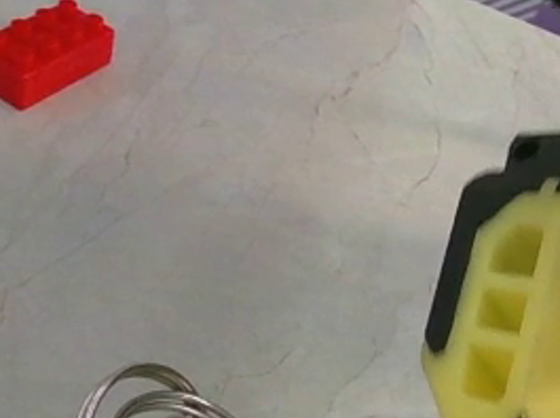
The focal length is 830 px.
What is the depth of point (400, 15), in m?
0.54
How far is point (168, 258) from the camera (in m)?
0.33
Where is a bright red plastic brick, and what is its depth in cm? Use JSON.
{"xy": [49, 49], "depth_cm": 37.2}
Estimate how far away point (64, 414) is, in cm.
27.3
